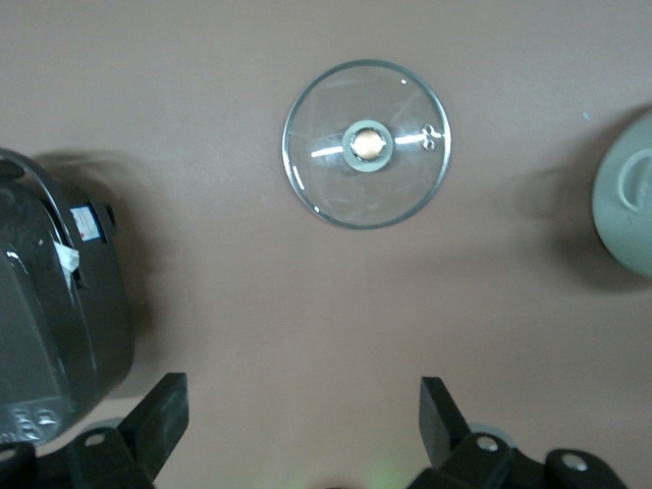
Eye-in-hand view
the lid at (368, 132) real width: 24.4 cm.
